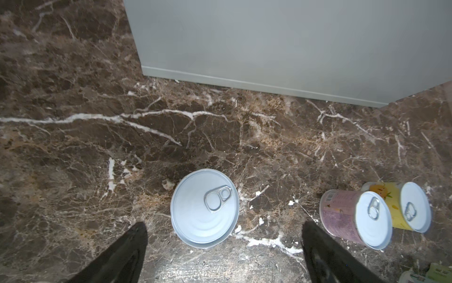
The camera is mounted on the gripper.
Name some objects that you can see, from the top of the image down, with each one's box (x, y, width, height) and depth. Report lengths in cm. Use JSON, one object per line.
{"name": "silver tin can", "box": [170, 169, 69, 79], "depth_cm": 17.0}
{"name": "pink tin can", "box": [319, 190, 73, 60], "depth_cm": 22.9}

